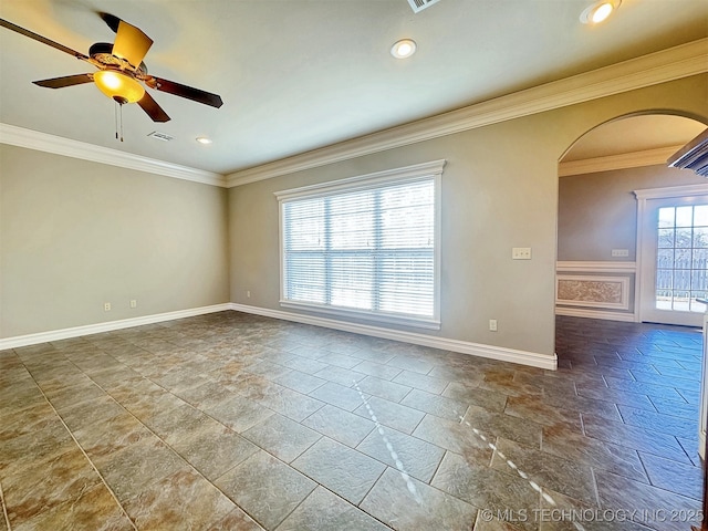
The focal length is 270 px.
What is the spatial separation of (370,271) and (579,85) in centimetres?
297

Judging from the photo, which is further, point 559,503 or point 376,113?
point 376,113

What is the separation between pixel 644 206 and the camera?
4.60 meters

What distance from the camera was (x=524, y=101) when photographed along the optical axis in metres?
2.83

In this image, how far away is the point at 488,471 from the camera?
4.97 feet

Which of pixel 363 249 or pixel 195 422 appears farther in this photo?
pixel 363 249

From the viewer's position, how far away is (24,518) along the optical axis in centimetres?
127

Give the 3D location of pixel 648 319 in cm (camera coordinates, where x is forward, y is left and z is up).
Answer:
(463, -497, -90)

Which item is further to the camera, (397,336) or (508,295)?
(397,336)

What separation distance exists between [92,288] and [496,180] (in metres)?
5.83

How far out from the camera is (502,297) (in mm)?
3076

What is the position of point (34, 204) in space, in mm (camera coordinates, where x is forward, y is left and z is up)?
(3697, 4291, 826)

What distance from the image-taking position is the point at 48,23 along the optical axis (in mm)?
1935

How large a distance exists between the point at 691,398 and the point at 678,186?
13.0ft

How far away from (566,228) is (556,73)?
12.3ft

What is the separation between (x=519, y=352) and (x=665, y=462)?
1.44m

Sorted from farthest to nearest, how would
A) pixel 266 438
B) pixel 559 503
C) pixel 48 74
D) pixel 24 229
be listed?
1. pixel 24 229
2. pixel 48 74
3. pixel 266 438
4. pixel 559 503

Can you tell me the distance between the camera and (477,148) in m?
3.15

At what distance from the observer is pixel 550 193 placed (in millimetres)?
2775

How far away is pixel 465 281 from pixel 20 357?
5.34 meters

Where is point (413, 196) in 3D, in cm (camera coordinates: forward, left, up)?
(362, -78, 91)

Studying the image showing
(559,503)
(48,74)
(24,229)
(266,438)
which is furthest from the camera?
(24,229)

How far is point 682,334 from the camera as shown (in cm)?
396
